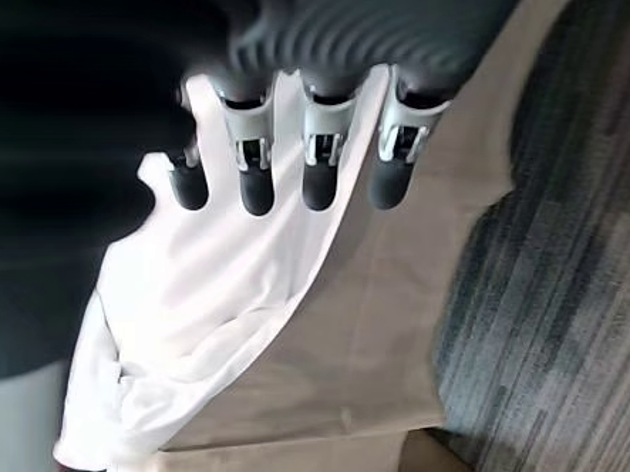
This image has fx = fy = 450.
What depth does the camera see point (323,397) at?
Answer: 455 mm
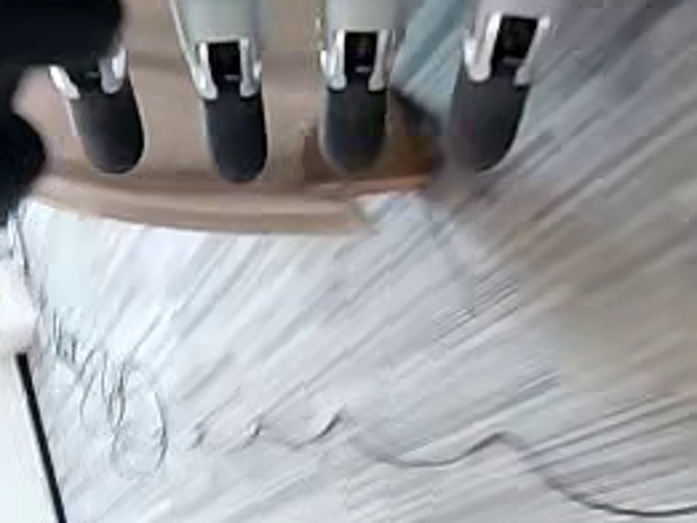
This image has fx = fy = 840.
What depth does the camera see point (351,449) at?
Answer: 1240 mm
